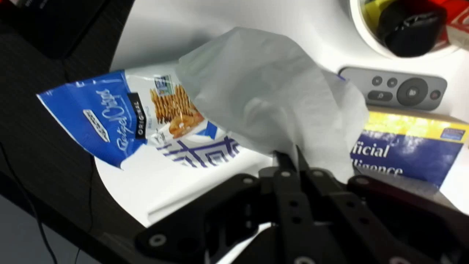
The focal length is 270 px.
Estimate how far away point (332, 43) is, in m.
0.335
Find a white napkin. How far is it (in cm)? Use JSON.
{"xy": [259, 88], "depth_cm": 16.8}
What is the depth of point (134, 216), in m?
0.464
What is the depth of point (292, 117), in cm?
15.9
